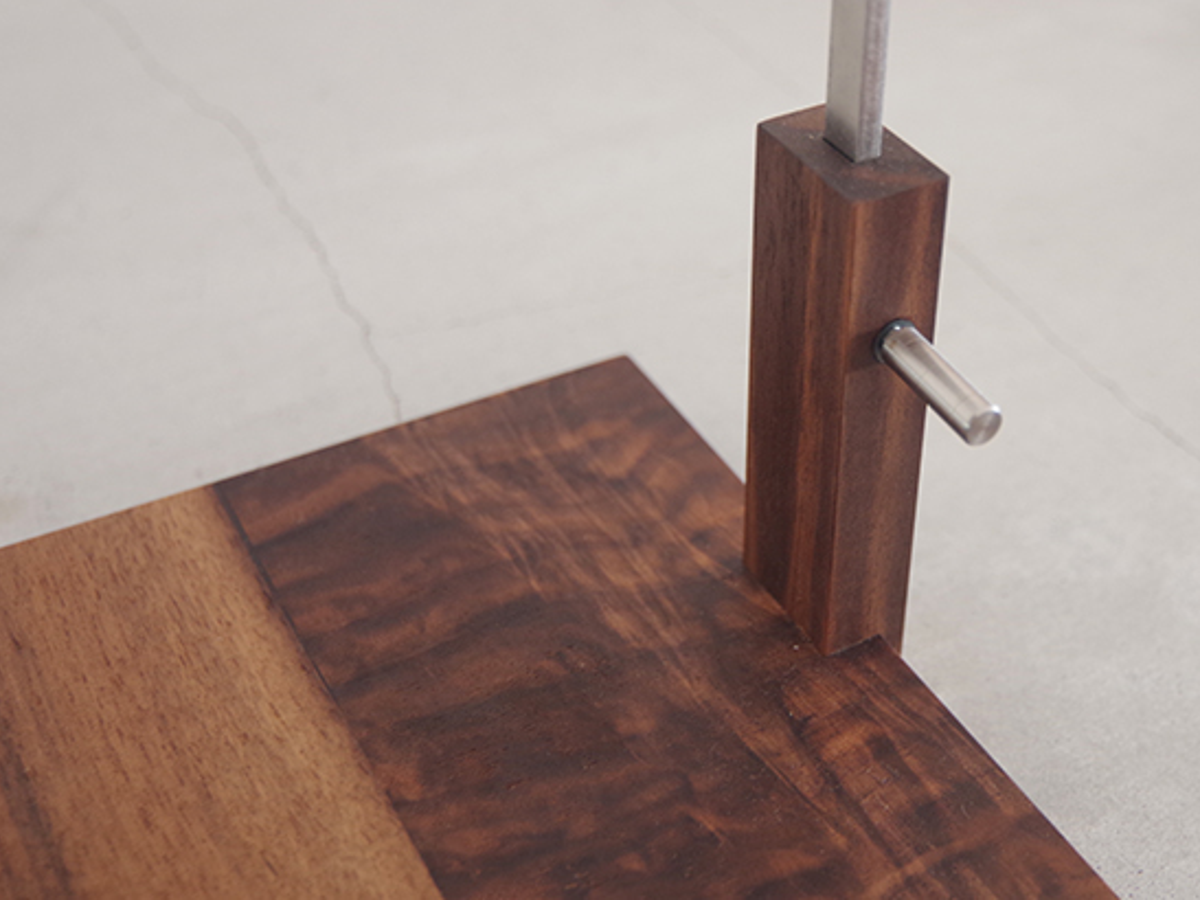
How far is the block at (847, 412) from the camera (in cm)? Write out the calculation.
Opposite edges: (823, 113), (806, 636)
True span ≈ 8.4 cm
Span in the image = √((823 − 806)² + (636 − 113)²) = 523 px
Focal length ≈ 1750 px
Distance from the camera = focal length × true span / span in the image = 1750 × 8.4 / 523 = 28.1 cm
